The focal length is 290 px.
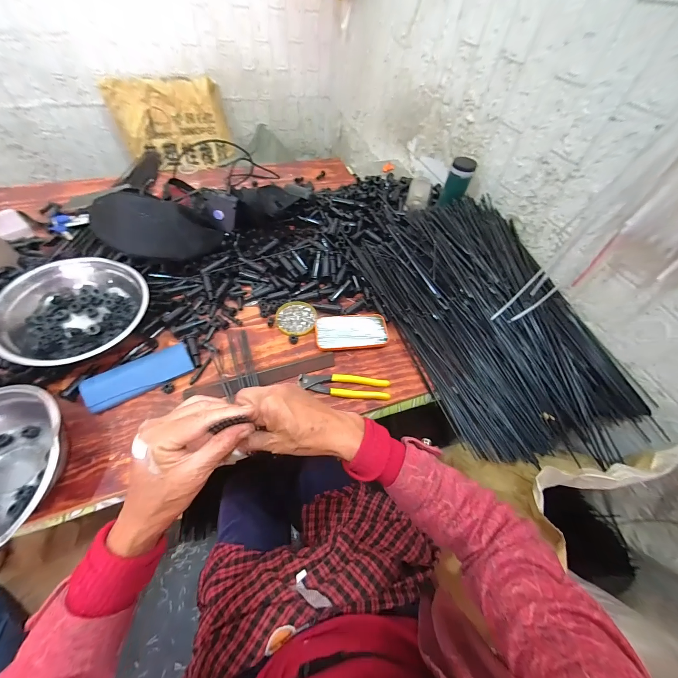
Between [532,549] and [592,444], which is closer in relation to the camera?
[532,549]

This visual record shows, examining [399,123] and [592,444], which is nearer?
[592,444]

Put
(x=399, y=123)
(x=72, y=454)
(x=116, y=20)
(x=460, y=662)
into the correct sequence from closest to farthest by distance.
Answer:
1. (x=460, y=662)
2. (x=72, y=454)
3. (x=399, y=123)
4. (x=116, y=20)

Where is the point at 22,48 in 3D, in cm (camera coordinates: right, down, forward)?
(-126.4, -116.0, 114.2)

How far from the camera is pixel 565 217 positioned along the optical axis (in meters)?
0.59

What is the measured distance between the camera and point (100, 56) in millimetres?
1228

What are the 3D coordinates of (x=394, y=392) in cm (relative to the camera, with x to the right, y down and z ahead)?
(10.2, 9.9, 52.7)

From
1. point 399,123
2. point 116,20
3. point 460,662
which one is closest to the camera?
point 460,662

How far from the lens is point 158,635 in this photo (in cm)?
85.8

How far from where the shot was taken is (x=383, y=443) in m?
0.31

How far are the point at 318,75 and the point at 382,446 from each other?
1.92 m

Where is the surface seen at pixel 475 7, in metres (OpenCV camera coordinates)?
(0.319, -0.777, 0.670)

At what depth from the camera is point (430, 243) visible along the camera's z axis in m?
0.64

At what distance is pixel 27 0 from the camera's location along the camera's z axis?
3.523ft

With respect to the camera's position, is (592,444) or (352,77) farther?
(352,77)

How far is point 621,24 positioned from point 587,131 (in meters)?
0.13

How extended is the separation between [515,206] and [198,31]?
5.085 ft

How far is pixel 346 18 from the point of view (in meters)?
1.17

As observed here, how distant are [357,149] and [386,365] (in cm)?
126.9

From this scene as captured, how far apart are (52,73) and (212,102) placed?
645 millimetres

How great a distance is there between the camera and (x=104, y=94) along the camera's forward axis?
1208 millimetres

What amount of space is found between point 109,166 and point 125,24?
2.045 feet

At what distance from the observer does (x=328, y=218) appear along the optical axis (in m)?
0.78
